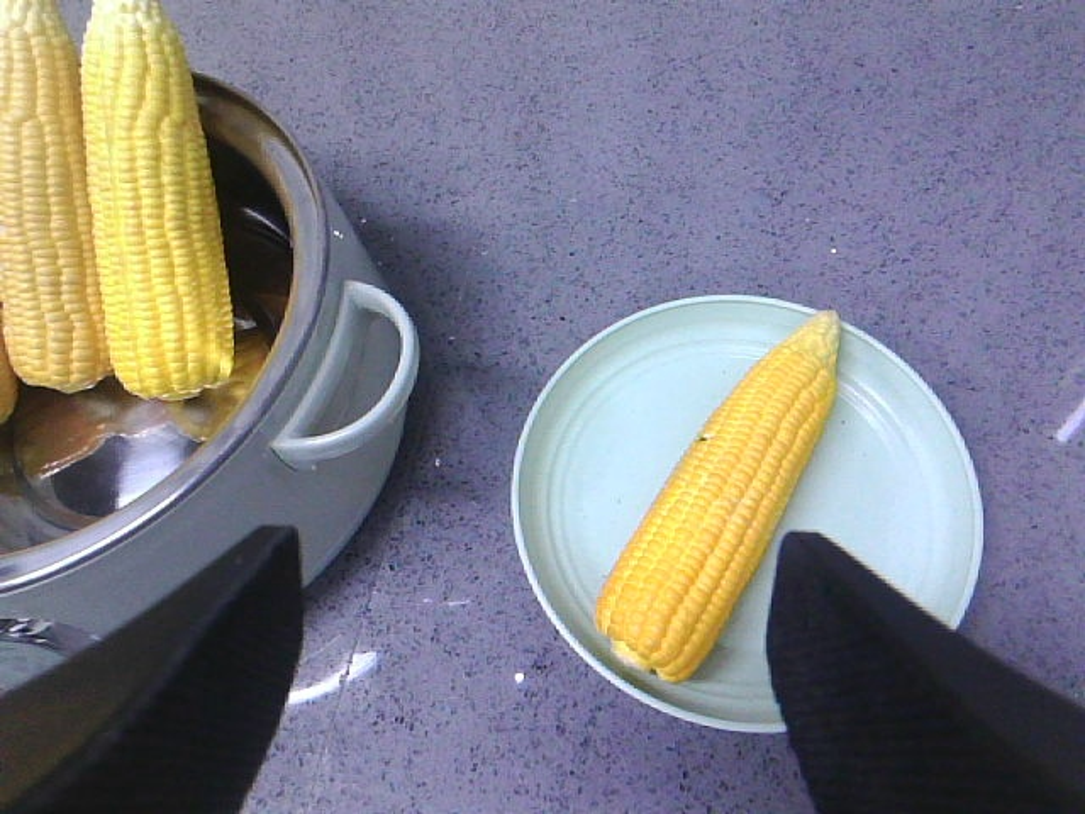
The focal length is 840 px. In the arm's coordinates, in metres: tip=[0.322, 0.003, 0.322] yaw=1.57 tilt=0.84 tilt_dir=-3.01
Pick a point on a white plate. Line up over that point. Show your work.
White plate: at (887, 487)
Going straight down, the gripper lands at: (621, 730)
Error right in the image ≈ 0.120 m
Error up in the image ≈ 0.098 m
Image right, in the arm's axes = (cos(yaw), sin(yaw)) = (cos(1.57), sin(1.57)) = (0.001, 1.000)
Image up, in the arm's axes = (-sin(yaw), cos(yaw)) = (-1.000, 0.001)
Move = error right × image right + error up × image up = 0.120 × (0.001, 1.000) + 0.098 × (-1.000, 0.001) = (-0.098, 0.120) m
Goal = tip + move = (0.322, 0.003) + (-0.098, 0.120) = (0.224, 0.123) m
Distance to move = √((-0.098)² + 0.120²) = 0.155 m
Lined up already (within 0.02 m)? 0.155 ≥ 0.02, so no
